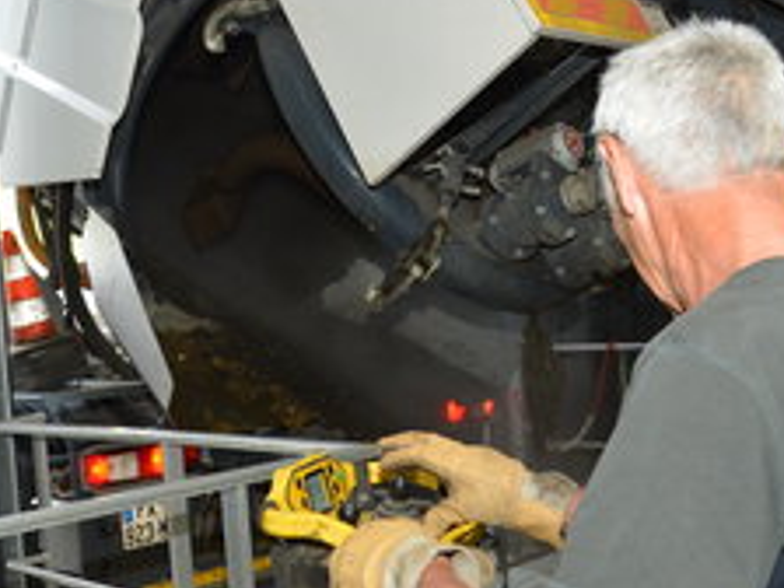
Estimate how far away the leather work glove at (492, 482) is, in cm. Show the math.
Endpoints: (380, 461), (574, 508)
Real size ≈ 20.9 cm
Size in pixels = √((574 - 380)² + (508 - 461)²) = 200 px
Focal length ≈ 1150 px
Depth = focal length × real size / size in pixels = 1150 × 20.9 / 200 = 120.2 cm
